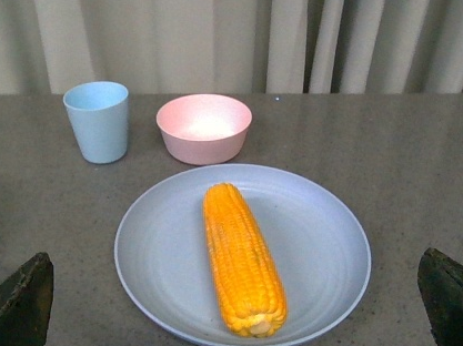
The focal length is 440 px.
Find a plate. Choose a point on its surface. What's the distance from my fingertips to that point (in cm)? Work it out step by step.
Where the fingertips would meet: at (232, 262), depth ≈ 10.0 cm
Plate: at (314, 236), depth ≈ 42.2 cm
Forward = object depth − fingertip depth = 42.2 − 10.0 = 32.2 cm
Right of the fingertips ≈ 10.4 cm
Down from the fingertips ≈ 4.7 cm
Distance = √(forward² + right² + down²) = √(32.2² + 10.4² + 4.7²) = 34.2 cm
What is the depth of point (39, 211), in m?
0.471
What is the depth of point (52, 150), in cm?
57.2
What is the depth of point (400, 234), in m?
0.436
